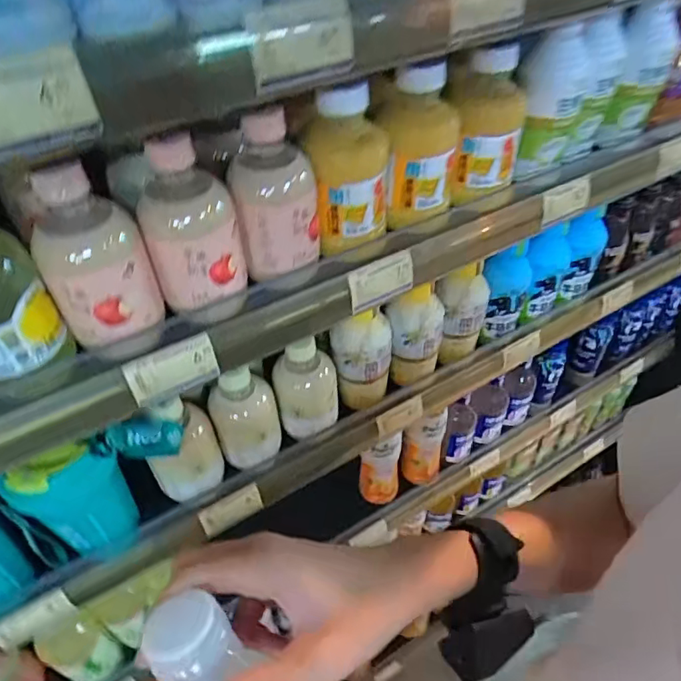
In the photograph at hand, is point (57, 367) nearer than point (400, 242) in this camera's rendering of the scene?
Yes

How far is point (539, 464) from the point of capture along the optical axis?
1.132 meters

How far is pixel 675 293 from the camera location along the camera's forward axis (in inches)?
37.86

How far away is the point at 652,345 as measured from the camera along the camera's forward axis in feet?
3.294

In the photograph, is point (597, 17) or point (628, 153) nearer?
point (597, 17)

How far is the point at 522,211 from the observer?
20.91 inches

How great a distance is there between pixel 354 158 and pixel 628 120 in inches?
13.41

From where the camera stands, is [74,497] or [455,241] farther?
[455,241]

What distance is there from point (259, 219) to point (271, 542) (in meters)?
0.232

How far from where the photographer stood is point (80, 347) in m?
0.389

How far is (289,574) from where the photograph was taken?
283mm

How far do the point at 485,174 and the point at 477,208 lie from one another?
3.2 centimetres

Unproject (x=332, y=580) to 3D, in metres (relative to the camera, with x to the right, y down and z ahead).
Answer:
(-0.004, 0.132, 0.289)

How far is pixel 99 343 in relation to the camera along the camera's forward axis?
0.382 meters

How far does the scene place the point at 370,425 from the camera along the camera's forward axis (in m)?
0.622

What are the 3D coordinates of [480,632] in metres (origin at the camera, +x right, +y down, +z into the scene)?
(0.088, 0.184, 0.333)

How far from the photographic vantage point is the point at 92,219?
1.118 feet

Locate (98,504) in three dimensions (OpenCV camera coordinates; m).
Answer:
(-0.211, 0.143, 0.457)

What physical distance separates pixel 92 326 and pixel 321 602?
0.238 meters

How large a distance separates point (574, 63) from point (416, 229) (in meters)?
0.229

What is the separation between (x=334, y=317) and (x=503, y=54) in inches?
10.67

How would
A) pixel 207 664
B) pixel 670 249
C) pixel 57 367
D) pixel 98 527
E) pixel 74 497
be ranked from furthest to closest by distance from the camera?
1. pixel 670 249
2. pixel 98 527
3. pixel 74 497
4. pixel 57 367
5. pixel 207 664

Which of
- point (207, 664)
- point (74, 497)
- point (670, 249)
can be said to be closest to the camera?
point (207, 664)
